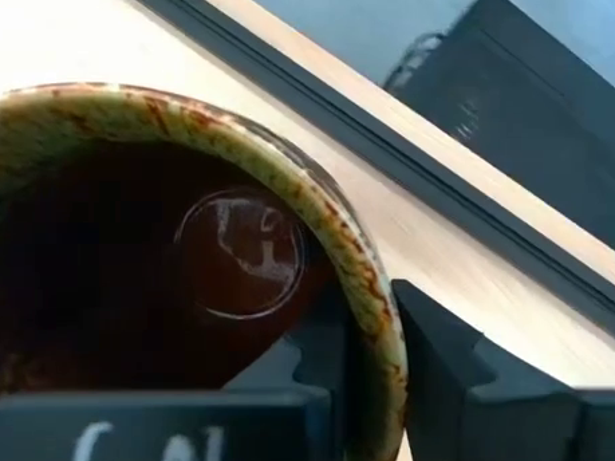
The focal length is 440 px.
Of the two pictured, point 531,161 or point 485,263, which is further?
point 531,161

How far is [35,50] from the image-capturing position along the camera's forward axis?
0.924 feet

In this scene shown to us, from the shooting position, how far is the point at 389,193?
24.4cm

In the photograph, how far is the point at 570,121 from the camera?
0.53 meters

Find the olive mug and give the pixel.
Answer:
(142, 276)

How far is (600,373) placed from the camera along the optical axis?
0.23 metres

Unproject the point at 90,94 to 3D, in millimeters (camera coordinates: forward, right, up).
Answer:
(74, -36, 23)

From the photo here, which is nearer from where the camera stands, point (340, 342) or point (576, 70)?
point (340, 342)

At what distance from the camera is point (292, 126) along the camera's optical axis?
25.3cm

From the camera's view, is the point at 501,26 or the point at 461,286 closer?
the point at 461,286

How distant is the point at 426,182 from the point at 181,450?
8.19 inches

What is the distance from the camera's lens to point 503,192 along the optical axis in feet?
0.73

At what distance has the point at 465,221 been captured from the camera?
0.23 meters

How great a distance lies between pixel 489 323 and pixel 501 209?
0.214 ft

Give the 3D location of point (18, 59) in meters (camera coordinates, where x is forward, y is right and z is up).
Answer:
(0.284, -0.182, 0.108)

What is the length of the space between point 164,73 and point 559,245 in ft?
0.80

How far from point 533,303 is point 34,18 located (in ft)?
1.13

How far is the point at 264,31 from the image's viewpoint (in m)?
0.24
